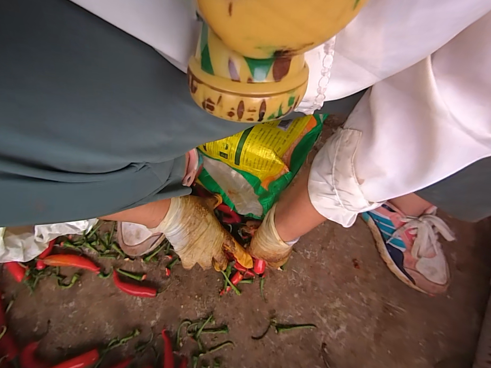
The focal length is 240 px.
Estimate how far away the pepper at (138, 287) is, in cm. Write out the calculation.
Opposite edges: (112, 276), (156, 296)
Actual span ≈ 8.6 cm
Span in pixels = sqrt((156 - 112)^2 + (296 - 276)^2) = 48 px
Depth = focal length * actual span / span in pixels = 240 * 8.6 / 48 = 43.0 cm
